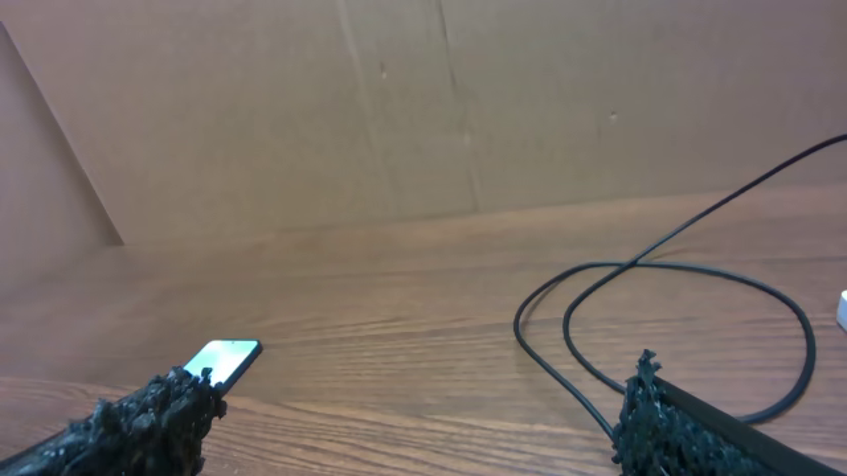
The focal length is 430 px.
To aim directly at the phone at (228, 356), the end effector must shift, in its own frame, down.
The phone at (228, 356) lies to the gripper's left.
